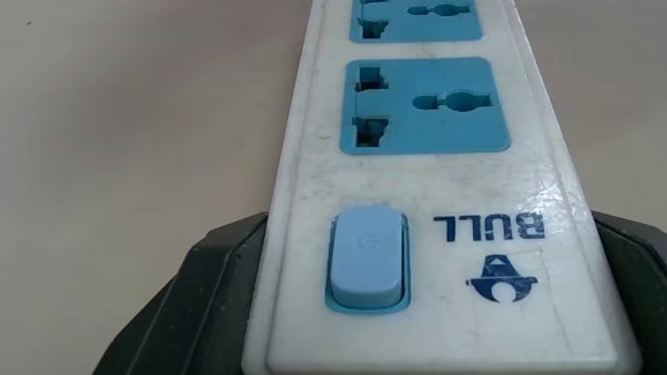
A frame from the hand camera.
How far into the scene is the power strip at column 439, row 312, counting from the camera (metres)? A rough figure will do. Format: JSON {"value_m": 0.08}
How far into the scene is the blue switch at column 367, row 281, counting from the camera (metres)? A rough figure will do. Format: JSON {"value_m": 0.08}
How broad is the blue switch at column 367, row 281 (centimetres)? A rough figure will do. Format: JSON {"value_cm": 1}
